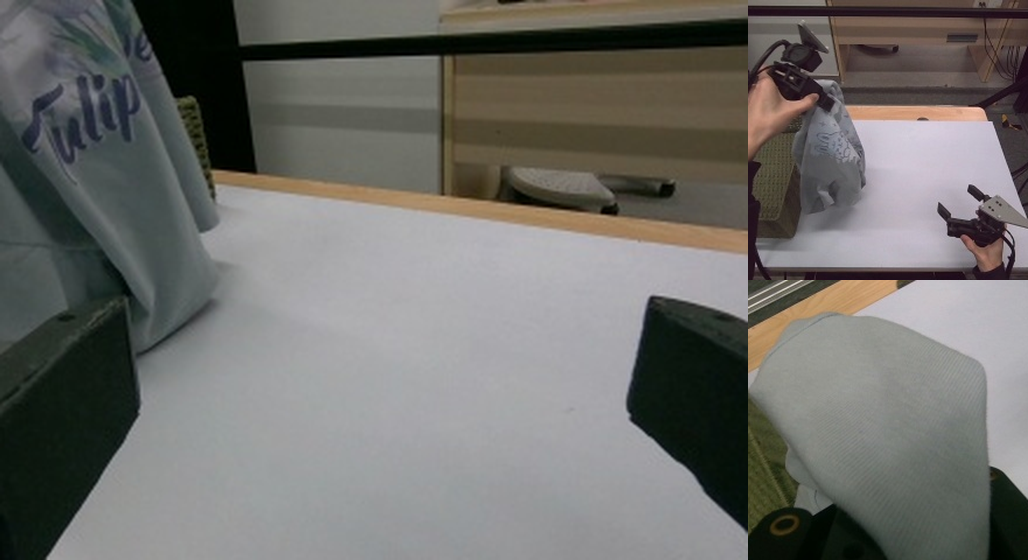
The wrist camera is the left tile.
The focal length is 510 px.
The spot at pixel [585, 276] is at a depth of 38.4cm.
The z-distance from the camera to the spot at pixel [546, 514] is 21.7cm.
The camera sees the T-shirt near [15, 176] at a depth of 25.5cm.
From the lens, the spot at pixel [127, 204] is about 29.5cm away.
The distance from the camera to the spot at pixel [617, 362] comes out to 29.9cm.
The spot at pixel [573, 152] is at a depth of 142.6cm.
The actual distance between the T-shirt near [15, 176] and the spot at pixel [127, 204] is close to 5.9cm.
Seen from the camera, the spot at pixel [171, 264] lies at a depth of 32.5cm.
